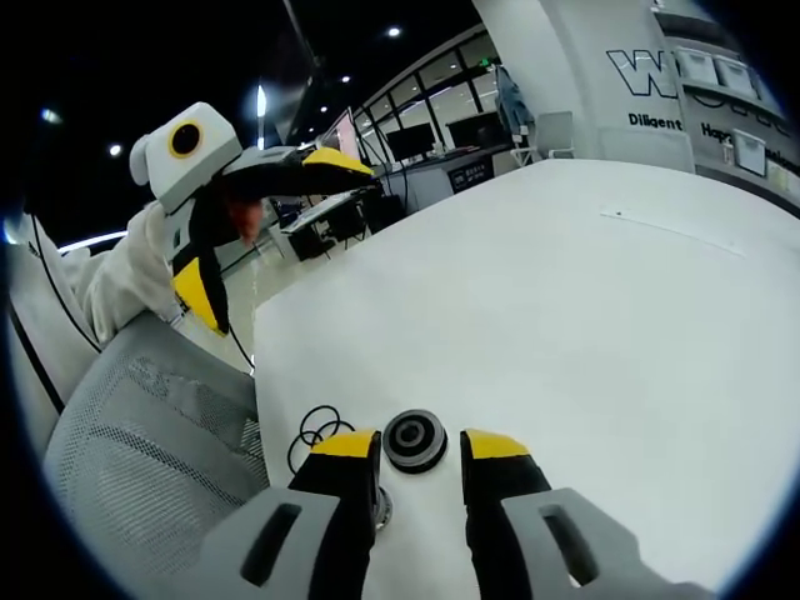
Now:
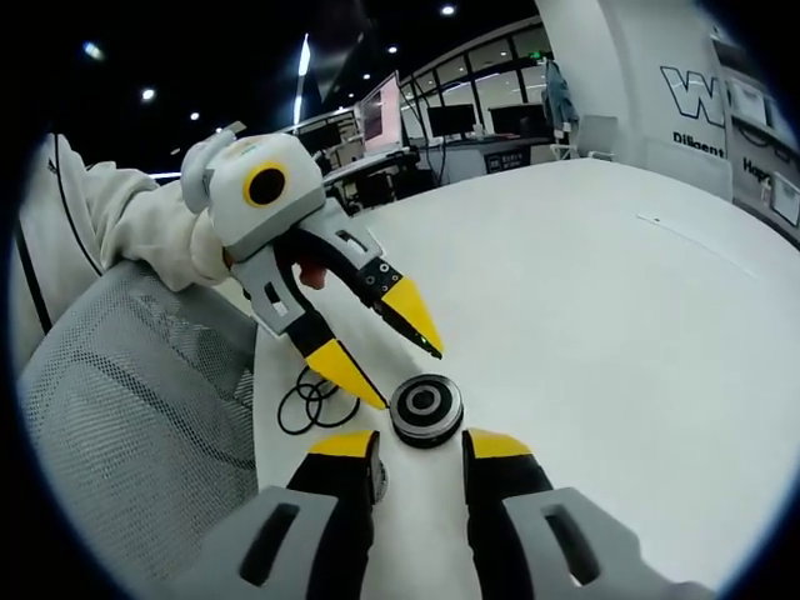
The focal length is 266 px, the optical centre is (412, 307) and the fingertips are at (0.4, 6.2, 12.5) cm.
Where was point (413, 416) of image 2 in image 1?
[403, 448]
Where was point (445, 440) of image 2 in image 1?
[434, 464]
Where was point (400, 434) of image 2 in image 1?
[394, 463]
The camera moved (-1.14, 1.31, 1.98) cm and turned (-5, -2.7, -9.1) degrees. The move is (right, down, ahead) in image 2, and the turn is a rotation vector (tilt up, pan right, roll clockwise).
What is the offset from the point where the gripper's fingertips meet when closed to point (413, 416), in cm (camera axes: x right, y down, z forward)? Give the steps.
Match in image 1: (403, 448)
Lens distortion: too large to triangulate
Depth by eye ≈ 13.6 cm
Right of the camera ≈ 0.0 cm
Down from the camera ≈ 5.9 cm
Offset = (right, down, depth) - fingertips = (0.0, 5.9, 13.6) - (0.4, 6.2, 12.5) = (-0.4, -0.3, 1.1) cm
If I closed now, would that point be between the fingertips? maybe
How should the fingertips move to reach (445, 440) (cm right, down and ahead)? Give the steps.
Match in image 1: (434, 464)
Lens distortion: too large to triangulate
Depth by eye ≈ 13.3 cm
Right of the camera ≈ 1.8 cm
Down from the camera ≈ 7.3 cm
Offset = (right, down, depth) - fingertips = (1.8, 7.3, 13.3) - (0.4, 6.2, 12.5) = (1.4, 1.1, 0.8) cm
If I closed now, would that point be between the fingertips? maybe
